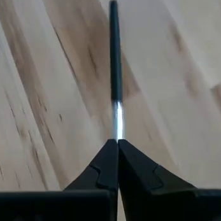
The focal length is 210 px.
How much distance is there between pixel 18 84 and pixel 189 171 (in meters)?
0.15

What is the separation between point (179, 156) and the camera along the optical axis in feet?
0.48

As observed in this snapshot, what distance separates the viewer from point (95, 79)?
16.0 cm

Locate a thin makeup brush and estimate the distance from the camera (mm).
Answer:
(114, 54), 158 mm

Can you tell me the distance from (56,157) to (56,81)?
61 mm

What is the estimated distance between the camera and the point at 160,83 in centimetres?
15.1

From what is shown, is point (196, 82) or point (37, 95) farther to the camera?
point (37, 95)

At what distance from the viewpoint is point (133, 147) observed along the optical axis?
0.308 ft

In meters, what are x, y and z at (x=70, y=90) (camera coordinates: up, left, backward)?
(0.016, 0.032, -0.163)

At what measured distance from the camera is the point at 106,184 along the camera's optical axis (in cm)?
6.1

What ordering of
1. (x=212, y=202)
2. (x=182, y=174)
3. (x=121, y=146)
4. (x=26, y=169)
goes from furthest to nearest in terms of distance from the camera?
(x=26, y=169), (x=182, y=174), (x=121, y=146), (x=212, y=202)

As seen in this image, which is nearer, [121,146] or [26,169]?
[121,146]

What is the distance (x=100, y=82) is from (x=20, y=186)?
10.7 cm

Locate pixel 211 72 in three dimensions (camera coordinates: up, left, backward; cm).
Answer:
(2.7, -7.0, -14.6)

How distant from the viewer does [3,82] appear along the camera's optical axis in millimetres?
174

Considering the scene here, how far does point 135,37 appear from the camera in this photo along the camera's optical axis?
6.20 inches

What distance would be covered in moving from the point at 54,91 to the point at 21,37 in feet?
0.19

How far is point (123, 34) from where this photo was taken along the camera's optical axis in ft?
0.52
